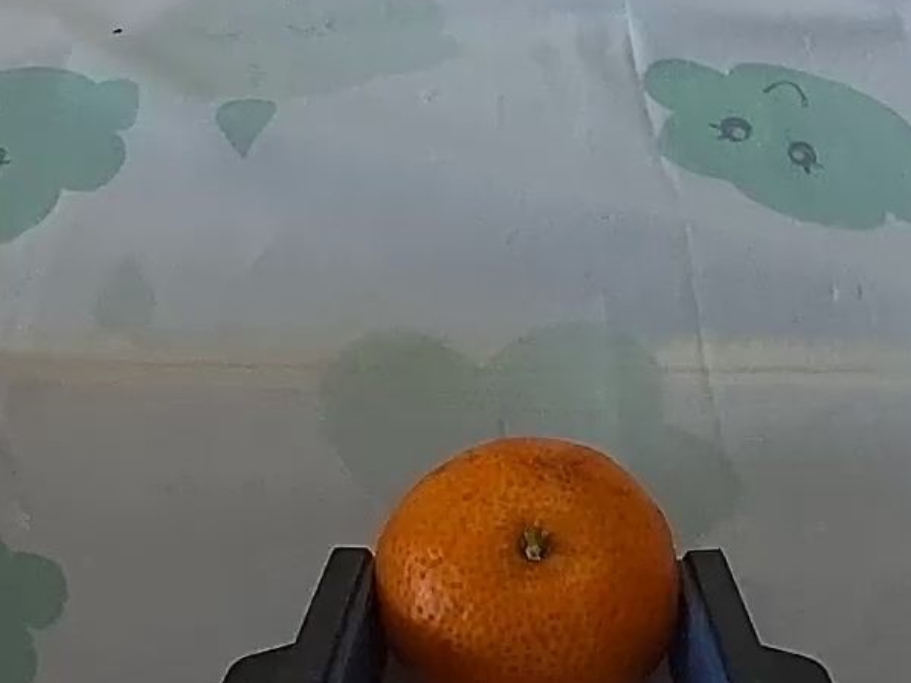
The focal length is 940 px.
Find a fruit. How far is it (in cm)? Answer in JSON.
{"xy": [522, 563], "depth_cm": 10.2}
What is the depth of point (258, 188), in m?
0.164
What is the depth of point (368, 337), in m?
0.150
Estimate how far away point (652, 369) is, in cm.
15.0
